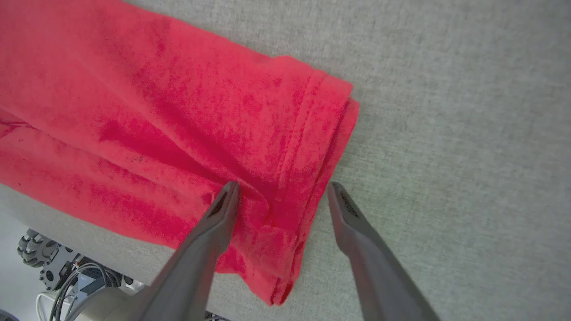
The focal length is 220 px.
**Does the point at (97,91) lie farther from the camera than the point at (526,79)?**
Yes.

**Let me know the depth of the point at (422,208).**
10 cm.

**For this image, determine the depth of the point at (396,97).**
10 cm.

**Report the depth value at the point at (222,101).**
11 cm.

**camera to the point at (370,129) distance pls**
10 cm.

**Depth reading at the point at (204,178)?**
11 cm.

